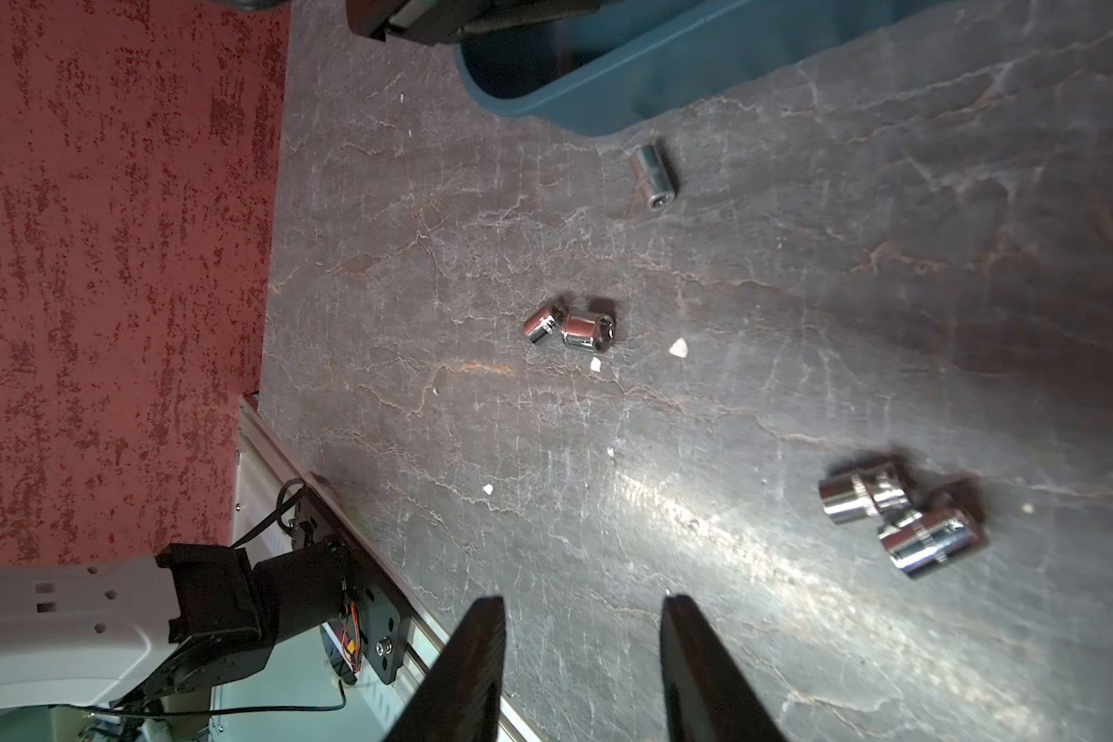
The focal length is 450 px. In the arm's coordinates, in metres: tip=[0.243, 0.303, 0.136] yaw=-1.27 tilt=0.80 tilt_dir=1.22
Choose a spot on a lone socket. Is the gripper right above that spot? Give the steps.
Lone socket: pixel (655, 176)
Spot straight below the gripper: (764, 494)
Gap right in the picture ≈ -0.044 m
Gap up in the picture ≈ 0.130 m
Picture right, in the arm's axes = (cos(yaw), sin(yaw)) = (cos(-1.27), sin(-1.27)) = (0.296, -0.955)
Picture up, in the arm's axes = (-sin(yaw), cos(yaw)) = (0.955, 0.296)
Move = gap right * picture right + gap up * picture up = -0.044 * (0.296, -0.955) + 0.130 * (0.955, 0.296) = (0.111, 0.080) m
New position = tip + move = (0.243, 0.303) + (0.111, 0.080) = (0.354, 0.383) m
Length of the move = sqrt(0.111^2 + 0.080^2) = 0.137 m
Lined up (within 0.02 m)? 0.137 >= 0.02, so no
